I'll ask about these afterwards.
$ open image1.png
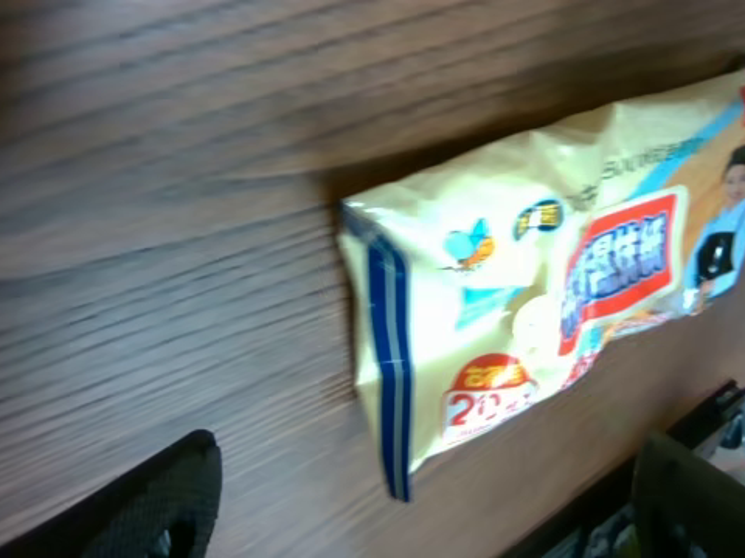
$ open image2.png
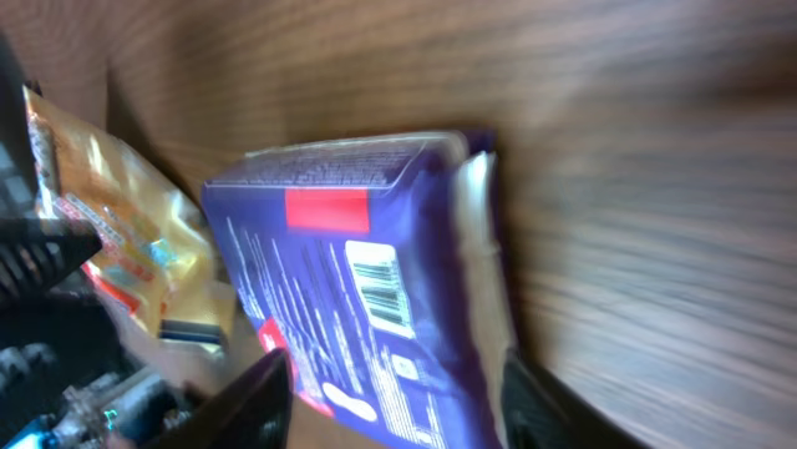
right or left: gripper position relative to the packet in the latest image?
Right.
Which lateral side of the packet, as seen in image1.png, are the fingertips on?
Left.
